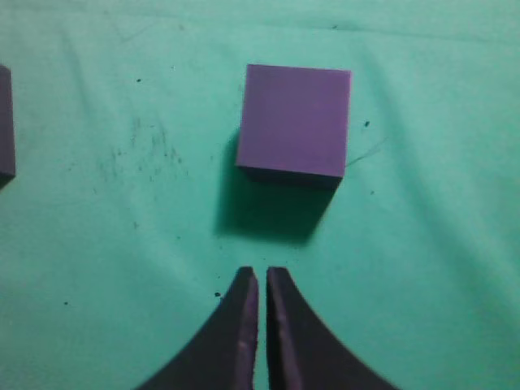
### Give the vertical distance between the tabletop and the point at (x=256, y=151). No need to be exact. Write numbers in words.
fifty-five millimetres

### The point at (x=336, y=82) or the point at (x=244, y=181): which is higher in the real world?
the point at (x=336, y=82)

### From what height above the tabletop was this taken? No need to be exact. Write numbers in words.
two hundred fifty-six millimetres

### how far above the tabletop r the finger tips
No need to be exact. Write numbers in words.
one hundred thirty-three millimetres

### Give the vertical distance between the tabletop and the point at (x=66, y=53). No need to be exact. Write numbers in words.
zero millimetres

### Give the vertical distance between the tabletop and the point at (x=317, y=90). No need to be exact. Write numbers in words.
fifty-four millimetres

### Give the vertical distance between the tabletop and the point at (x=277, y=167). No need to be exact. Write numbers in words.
fifty-five millimetres

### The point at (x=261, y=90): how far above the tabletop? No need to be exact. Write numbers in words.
fifty-four millimetres

